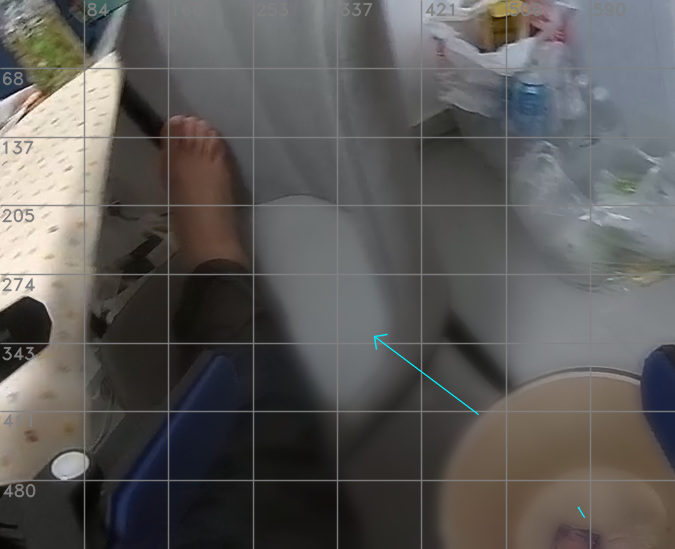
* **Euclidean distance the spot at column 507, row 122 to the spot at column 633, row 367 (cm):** 50.2
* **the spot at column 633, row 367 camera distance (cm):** 82.1
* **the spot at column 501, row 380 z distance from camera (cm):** 81.5
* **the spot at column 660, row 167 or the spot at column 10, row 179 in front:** spot at column 10, row 179
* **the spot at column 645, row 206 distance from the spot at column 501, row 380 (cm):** 35.6
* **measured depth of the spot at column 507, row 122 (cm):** 95.4
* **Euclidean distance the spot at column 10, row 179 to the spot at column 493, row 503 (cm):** 62.2
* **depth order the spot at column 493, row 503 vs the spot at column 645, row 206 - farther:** spot at column 645, row 206
